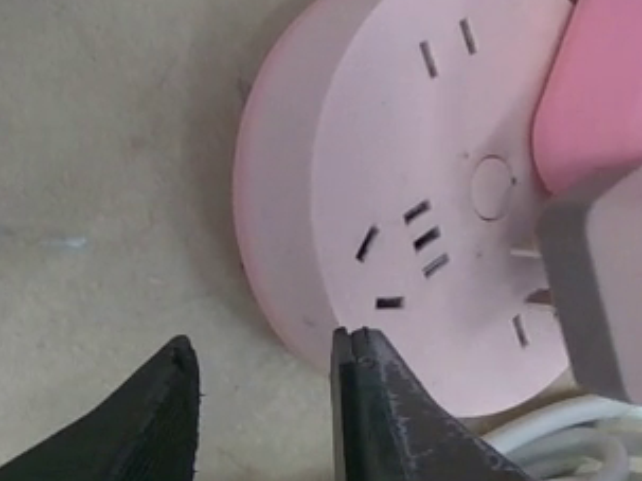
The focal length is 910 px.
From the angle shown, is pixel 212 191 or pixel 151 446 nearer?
pixel 151 446

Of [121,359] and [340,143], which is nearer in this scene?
[340,143]

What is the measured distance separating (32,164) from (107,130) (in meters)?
0.017

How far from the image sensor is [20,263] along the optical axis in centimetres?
19.8

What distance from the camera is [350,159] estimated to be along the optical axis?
176 mm

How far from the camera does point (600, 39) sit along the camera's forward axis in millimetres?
194

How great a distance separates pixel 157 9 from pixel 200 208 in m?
0.046

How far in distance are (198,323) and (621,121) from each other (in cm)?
10.5

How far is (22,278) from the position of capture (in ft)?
0.651

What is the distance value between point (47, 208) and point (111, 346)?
0.035m

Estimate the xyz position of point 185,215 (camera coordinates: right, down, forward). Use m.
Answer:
(-0.031, -0.006, 0.211)

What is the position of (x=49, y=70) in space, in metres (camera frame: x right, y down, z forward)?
(-0.058, -0.037, 0.194)

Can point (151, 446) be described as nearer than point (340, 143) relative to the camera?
Yes

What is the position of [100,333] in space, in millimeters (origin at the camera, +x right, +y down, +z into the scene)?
(-50, 21, 207)

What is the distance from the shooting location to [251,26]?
211mm

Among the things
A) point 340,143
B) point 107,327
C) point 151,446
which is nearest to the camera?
point 151,446

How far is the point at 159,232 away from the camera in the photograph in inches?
8.25

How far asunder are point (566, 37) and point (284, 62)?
0.065 meters

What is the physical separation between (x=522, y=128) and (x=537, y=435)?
0.297 ft

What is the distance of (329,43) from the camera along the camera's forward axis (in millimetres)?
179

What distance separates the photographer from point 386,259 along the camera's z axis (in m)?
0.183

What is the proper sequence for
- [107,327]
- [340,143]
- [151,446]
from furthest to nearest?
[107,327]
[340,143]
[151,446]

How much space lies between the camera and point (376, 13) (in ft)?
0.580
